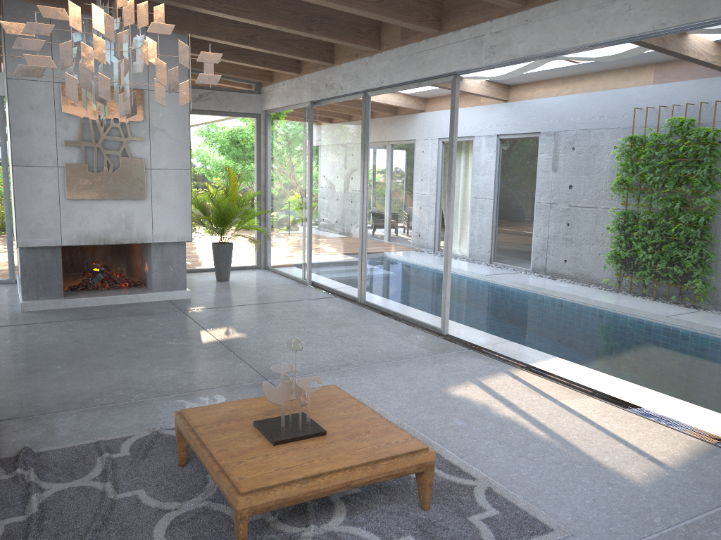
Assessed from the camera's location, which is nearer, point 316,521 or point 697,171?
point 316,521

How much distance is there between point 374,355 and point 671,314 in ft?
14.3

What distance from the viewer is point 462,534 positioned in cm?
301

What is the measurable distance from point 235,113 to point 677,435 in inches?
331

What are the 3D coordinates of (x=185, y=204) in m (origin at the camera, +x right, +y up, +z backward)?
(-2.29, 0.86, -8.18)

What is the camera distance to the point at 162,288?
8.31 metres

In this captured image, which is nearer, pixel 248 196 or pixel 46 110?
pixel 46 110

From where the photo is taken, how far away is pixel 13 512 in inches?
123

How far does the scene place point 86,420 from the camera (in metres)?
4.29

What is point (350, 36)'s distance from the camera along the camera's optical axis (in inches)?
277

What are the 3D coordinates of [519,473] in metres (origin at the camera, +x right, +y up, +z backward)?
(0.94, -1.20, -3.66)

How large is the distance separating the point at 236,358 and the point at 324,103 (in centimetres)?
456

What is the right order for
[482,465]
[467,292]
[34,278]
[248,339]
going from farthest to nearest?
1. [467,292]
2. [34,278]
3. [248,339]
4. [482,465]

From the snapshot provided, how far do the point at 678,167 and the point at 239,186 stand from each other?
640cm

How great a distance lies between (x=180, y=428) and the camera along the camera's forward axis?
3489 mm

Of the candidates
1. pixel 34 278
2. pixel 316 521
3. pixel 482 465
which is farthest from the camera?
pixel 34 278

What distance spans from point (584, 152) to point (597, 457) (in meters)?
7.24

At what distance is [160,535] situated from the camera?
2.95 m

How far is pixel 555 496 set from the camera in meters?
3.40

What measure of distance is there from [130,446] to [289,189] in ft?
21.5

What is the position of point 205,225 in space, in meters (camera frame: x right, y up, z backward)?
(-2.44, 0.71, -9.86)

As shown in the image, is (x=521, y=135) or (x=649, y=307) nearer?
(x=649, y=307)

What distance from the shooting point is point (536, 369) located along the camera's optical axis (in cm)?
562
